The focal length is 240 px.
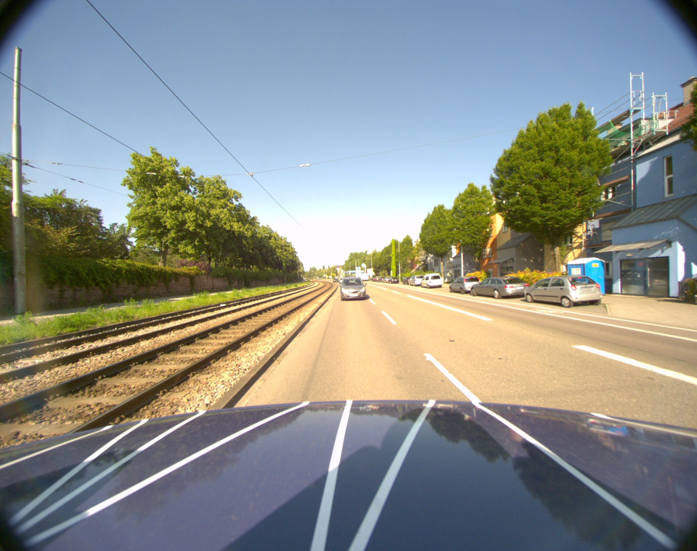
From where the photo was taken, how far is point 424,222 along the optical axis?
42.2 meters

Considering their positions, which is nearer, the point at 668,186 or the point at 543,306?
the point at 543,306

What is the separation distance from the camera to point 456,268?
35.9 meters

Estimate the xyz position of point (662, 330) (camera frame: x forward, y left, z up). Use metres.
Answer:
(7.27, -9.29, -1.56)

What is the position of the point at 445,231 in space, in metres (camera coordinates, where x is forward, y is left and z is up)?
(37.19, -14.50, 7.08)

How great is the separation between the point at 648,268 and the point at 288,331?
18.5 metres

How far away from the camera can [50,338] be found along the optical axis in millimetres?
6780

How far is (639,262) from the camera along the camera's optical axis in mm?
14107

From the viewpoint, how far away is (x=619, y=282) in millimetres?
14224

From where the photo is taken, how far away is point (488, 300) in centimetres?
1702

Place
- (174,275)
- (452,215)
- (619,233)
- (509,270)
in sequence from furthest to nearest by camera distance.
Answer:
1. (452,215)
2. (509,270)
3. (174,275)
4. (619,233)

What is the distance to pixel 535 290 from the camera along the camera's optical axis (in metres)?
13.7

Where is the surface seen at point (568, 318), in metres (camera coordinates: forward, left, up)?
(9.53, -8.51, -1.55)

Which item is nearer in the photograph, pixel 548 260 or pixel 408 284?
pixel 548 260

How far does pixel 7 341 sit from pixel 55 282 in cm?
876

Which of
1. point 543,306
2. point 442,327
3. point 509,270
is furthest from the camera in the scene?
point 509,270

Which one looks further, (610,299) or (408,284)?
(408,284)

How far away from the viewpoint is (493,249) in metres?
31.0

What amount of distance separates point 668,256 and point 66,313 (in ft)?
96.1

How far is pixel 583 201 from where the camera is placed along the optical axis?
51.1ft

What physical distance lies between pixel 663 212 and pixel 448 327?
14.9 meters

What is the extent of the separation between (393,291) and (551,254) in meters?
14.5

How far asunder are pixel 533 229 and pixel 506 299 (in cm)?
622
